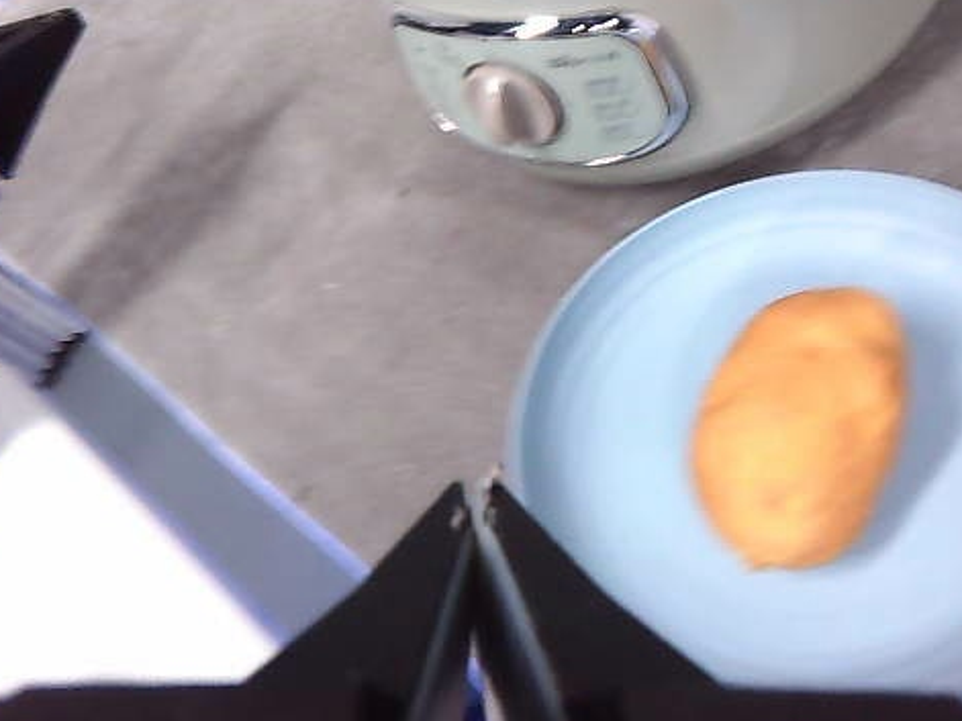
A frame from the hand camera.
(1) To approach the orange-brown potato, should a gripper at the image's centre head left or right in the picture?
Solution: right
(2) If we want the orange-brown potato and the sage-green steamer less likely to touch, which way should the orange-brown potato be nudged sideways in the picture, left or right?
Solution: right
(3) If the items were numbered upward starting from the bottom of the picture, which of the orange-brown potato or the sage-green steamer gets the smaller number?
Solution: the orange-brown potato
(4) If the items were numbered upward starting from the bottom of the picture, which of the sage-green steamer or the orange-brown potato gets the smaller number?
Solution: the orange-brown potato
